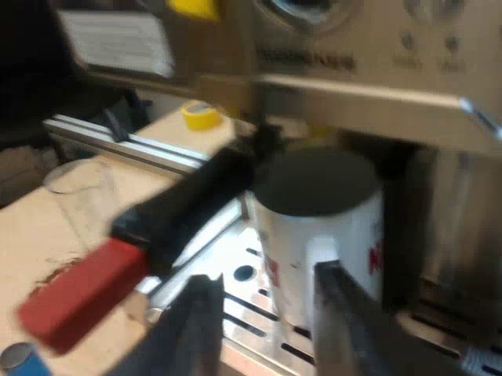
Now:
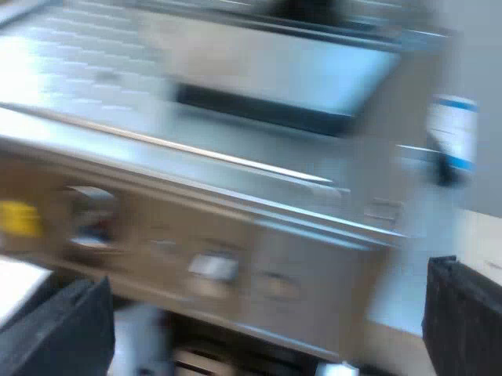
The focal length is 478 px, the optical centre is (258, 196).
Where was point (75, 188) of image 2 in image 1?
out of view
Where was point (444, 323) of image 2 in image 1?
on the gripper
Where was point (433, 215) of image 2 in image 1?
out of view
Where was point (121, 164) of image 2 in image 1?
out of view
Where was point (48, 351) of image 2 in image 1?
on the gripper
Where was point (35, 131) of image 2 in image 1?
out of view
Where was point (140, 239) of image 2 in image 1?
out of view
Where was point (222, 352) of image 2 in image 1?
[466, 327]
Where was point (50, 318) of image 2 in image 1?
on the gripper
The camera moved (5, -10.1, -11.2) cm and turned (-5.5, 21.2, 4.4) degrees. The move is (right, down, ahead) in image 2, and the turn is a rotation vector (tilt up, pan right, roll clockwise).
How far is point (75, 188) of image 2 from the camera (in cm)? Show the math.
Same point in image 1: out of view, so can't triangulate
Depth ≈ 24.1 cm
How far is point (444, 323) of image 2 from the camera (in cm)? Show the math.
Same point in image 1: it moves with the camera, so can't triangulate
Depth ≈ 10.5 cm
